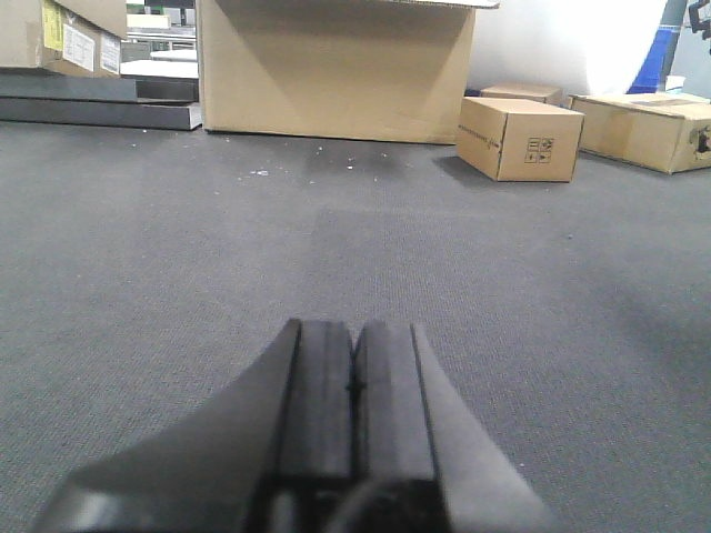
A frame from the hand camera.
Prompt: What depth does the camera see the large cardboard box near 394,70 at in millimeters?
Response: 906 mm

